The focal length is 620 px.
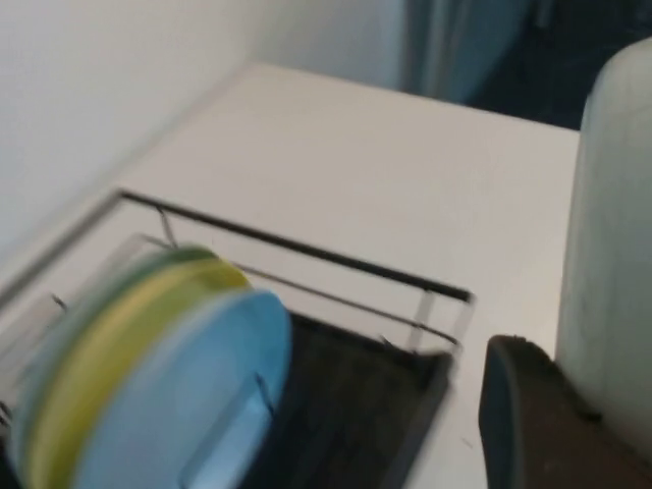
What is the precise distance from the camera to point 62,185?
2.115ft

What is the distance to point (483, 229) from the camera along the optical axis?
1.963ft

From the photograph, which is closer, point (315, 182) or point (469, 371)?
point (469, 371)

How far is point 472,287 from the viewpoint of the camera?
553mm

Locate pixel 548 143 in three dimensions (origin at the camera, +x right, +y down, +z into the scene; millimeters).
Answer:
(247, -118, 670)

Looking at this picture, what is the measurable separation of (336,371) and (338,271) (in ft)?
0.39

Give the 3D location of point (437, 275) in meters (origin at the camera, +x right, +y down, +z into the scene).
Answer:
(0.109, 0.021, 0.568)

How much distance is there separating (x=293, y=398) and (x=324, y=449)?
4.9cm

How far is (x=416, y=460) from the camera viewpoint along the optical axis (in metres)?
0.45

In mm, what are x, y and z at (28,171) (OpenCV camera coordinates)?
(-282, -78, 602)

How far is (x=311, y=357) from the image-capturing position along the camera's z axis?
0.51 m

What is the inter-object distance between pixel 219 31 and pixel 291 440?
54.4 cm

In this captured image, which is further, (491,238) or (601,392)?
(491,238)

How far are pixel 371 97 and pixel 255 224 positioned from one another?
0.25 meters

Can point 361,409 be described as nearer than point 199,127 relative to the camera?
Yes

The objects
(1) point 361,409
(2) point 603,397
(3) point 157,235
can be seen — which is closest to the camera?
(2) point 603,397

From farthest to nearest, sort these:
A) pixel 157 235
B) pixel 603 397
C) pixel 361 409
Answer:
1. pixel 157 235
2. pixel 361 409
3. pixel 603 397

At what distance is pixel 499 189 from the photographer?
633 millimetres

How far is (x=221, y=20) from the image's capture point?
2.580 feet

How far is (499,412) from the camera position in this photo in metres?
0.10

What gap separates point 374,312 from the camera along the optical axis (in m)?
0.55

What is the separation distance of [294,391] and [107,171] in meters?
0.36

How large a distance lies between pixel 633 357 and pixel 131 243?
24.37 inches
